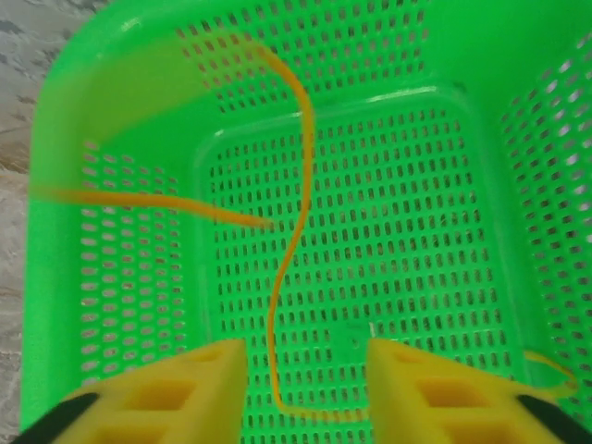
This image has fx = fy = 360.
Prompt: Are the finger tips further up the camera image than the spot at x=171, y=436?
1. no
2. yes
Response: 2.

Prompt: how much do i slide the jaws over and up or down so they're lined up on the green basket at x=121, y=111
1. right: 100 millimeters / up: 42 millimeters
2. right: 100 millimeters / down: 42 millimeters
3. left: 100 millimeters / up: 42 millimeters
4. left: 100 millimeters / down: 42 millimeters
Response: 3.

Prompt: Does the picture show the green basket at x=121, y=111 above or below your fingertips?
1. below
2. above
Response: 2.

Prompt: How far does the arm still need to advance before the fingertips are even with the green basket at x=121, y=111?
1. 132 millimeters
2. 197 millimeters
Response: 1.

